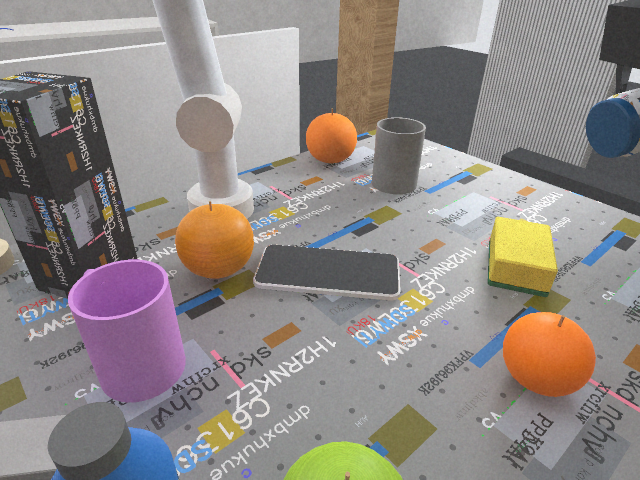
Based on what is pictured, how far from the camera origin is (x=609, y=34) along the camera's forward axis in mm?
530

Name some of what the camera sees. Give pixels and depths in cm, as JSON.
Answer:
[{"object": "mug", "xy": [134, 339], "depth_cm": 32.3}, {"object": "phone", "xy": [329, 272], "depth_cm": 48.8}]

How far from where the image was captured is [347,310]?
450 millimetres

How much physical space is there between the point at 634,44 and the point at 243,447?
1.907 ft

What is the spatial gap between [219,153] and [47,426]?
0.330 m

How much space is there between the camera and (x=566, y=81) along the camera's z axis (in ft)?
5.130

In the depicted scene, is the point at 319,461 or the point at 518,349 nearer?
the point at 319,461

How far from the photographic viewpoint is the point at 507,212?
2.036ft

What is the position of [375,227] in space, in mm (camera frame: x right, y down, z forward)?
(72, -16, 582)

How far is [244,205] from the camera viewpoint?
0.573m

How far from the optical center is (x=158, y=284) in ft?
1.209

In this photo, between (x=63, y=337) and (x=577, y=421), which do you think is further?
(x=63, y=337)

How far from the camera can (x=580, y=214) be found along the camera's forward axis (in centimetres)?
61.9

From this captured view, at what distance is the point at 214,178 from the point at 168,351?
0.257 metres

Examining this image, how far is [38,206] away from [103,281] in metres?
0.103

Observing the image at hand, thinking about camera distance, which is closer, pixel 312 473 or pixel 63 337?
pixel 312 473

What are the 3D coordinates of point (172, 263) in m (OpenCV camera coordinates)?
(-0.169, 0.027, 0.510)

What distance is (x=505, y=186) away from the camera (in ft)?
2.254
